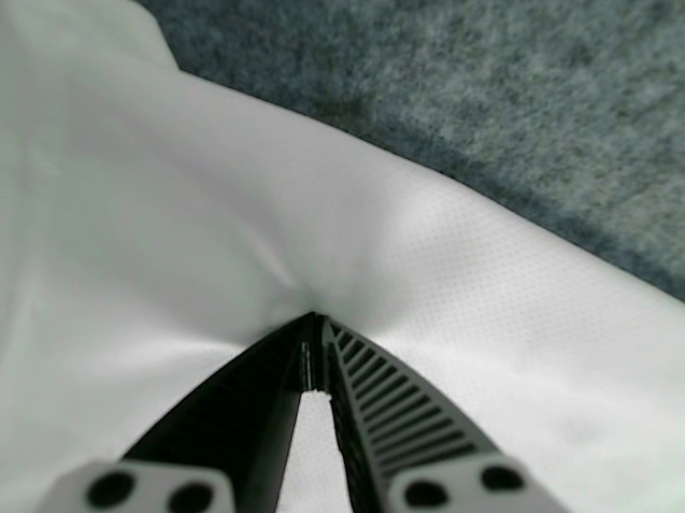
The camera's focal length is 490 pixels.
### the depth at the spot at pixel [281, 191], in mm? Number only.
113

### Estimate depth: the spot at pixel [421, 234]. Use mm. Number only.
117

### Give the depth of the spot at pixel [539, 164] relative to the camera. Use mm. Number only.
114

### The spot at pixel [571, 301] — depth, in mm? Number only.
123

### Based on this photo, what's the distance between the spot at pixel [355, 134] and the spot at pixel [571, 301], in mm? Number only.
67

### Please report the distance between the lens and the spot at pixel [505, 66]. Use mm. Number only.
103

